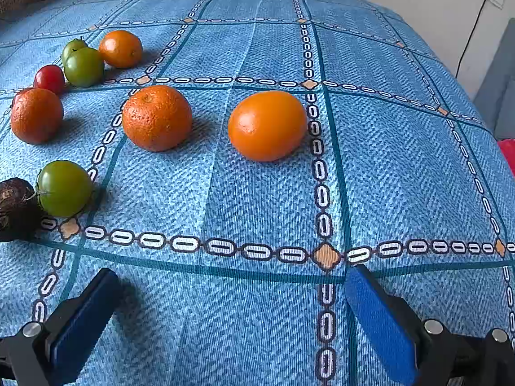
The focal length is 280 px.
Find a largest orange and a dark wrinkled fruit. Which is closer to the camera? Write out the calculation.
Largest orange: at (268, 125), depth ~ 12.7 cm
Dark wrinkled fruit: at (6, 212), depth ~ 10.2 cm
Compare the depths: 10.2 < 12.7
Closer to the camera: dark wrinkled fruit
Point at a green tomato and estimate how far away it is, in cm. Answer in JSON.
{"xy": [63, 183], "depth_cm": 11.3}
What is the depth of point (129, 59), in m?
0.196
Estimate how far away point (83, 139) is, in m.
0.159
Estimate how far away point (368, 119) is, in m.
0.163
